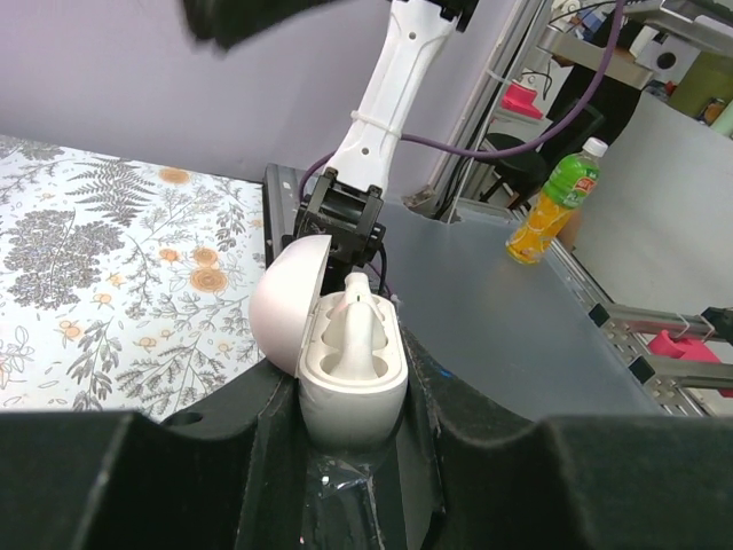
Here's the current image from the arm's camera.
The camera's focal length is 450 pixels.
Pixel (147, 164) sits 62.9cm from the camera.
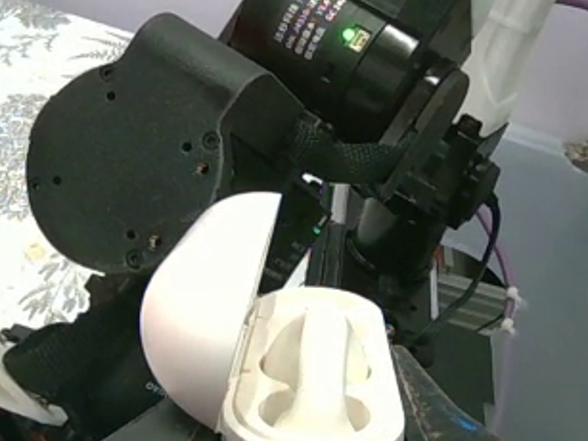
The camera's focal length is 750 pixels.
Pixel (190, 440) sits 9.4cm from the camera.
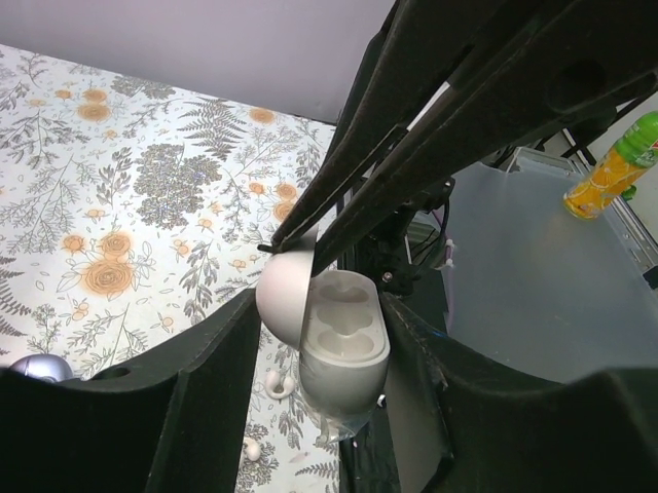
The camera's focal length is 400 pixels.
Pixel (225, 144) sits 57.5cm from the camera.
